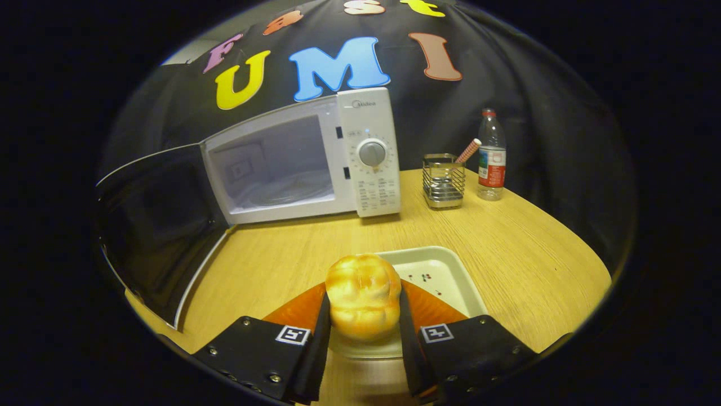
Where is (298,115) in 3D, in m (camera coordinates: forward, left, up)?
(0.226, 0.099, 0.161)

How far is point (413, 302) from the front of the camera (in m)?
0.10

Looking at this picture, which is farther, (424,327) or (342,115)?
(342,115)

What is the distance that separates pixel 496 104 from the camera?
42.9 cm

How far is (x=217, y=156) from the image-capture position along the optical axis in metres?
0.26

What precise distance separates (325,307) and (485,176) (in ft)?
1.25

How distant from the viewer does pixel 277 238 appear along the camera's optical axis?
1.008 ft

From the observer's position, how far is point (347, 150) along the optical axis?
0.26 meters

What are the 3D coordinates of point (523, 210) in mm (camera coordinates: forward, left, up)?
(267, -312, 1)

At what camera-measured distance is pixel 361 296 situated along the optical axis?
0.351 feet

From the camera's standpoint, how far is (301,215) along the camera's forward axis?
0.34 meters

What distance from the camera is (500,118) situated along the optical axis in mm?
453

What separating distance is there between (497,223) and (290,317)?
0.31 meters

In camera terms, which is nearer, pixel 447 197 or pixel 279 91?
pixel 447 197

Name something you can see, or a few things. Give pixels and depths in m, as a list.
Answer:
- tray (450,270): 0.176 m

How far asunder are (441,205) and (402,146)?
1.104ft

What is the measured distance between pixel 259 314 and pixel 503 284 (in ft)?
0.92

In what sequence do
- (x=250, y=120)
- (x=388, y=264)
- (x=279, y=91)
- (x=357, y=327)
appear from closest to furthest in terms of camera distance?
(x=357, y=327) < (x=388, y=264) < (x=250, y=120) < (x=279, y=91)
